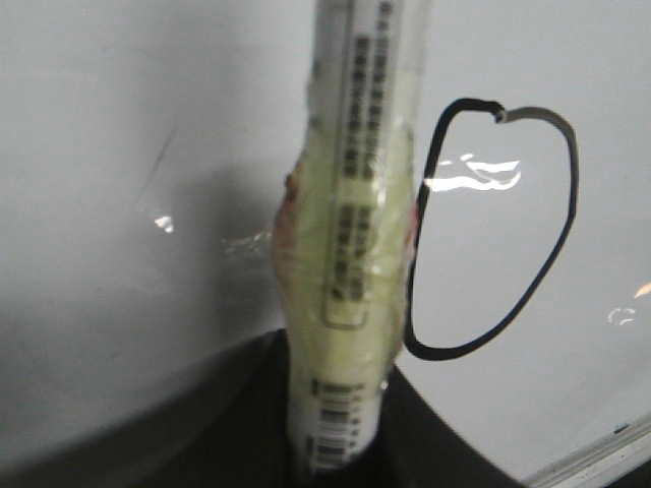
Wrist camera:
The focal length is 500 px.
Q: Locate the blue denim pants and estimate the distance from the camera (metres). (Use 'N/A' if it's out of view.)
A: N/A
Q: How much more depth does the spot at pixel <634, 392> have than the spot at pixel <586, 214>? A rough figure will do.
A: ~0.04 m.
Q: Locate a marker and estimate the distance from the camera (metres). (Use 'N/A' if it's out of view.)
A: <351, 204>, 0.06 m
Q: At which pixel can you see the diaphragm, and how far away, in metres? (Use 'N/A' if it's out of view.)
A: N/A
